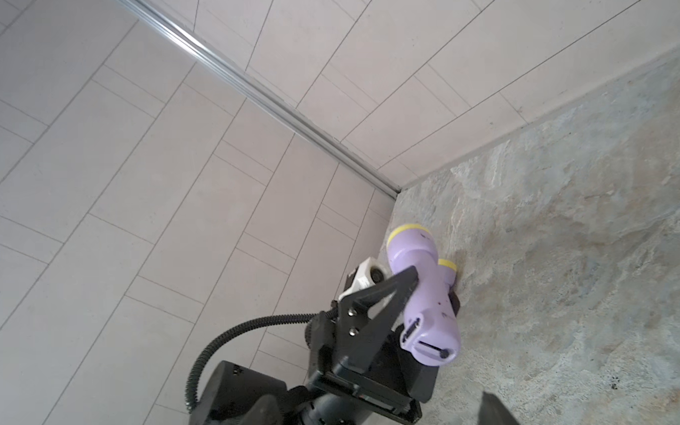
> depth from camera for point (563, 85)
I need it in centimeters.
Roughly 50cm.
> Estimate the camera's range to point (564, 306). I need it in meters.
Roughly 0.37m.
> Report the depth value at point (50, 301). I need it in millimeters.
Roughly 605mm.
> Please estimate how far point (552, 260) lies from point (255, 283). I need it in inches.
Roughly 22in.
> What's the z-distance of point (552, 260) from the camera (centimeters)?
Roughly 41cm.
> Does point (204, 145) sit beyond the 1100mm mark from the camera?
Nope.
